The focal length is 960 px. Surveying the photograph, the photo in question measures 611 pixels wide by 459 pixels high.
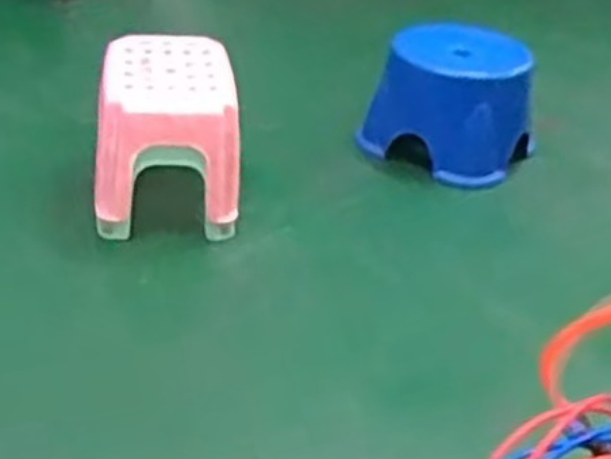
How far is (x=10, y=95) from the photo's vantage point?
172.1 cm

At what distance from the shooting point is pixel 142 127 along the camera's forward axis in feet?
4.20

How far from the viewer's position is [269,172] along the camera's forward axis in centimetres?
162.9

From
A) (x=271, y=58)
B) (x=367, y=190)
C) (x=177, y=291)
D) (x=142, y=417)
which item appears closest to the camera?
(x=142, y=417)

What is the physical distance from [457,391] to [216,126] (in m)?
0.45

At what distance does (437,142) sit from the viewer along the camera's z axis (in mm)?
1617

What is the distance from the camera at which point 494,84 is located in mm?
1539

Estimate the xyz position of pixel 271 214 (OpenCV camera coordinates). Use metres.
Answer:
(-0.056, -0.024, 1.533)

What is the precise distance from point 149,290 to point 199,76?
31.7 cm

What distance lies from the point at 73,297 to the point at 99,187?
15.4cm

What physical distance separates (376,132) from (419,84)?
115 millimetres

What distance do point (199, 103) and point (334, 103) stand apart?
0.54 meters

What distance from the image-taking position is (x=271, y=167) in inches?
65.28

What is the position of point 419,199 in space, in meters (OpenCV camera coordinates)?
(0.182, -0.050, 1.606)

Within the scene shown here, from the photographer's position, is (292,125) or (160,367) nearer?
(160,367)

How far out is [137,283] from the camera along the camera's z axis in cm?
131.6

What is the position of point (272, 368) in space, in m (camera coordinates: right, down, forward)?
(-0.043, 0.173, 1.226)

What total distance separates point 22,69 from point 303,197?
25.31 inches

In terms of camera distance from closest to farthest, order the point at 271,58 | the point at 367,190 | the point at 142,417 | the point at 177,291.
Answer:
the point at 142,417 → the point at 177,291 → the point at 367,190 → the point at 271,58

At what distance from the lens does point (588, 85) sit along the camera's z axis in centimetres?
191.2

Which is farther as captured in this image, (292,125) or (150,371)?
(292,125)

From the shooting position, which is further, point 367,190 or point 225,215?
point 367,190

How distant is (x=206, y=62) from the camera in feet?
4.58
